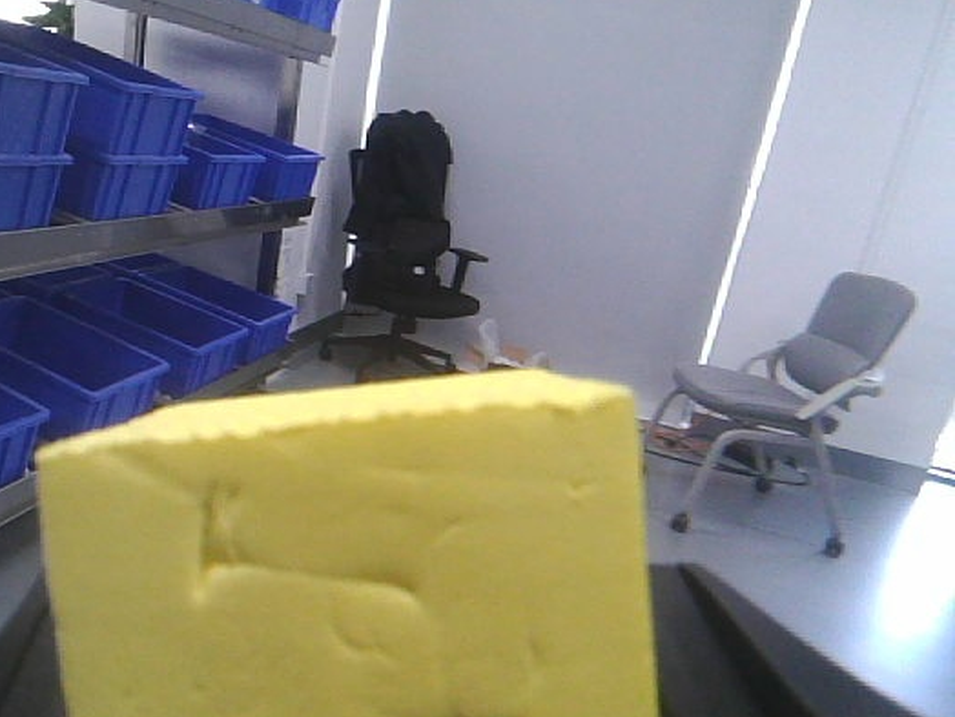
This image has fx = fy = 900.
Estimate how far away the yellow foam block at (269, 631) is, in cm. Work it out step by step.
True size ≈ 5.1 cm
Edges: (58, 647), (649, 605)
Size in pixels = √((649 − 58)² + (647 − 605)²) = 592 px
Depth = focal length × true size ÷ size in pixels = 900 × 5.1 ÷ 592 = 7.8 cm
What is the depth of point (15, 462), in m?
1.933
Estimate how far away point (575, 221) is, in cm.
411.6
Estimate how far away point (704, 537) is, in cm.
294.8
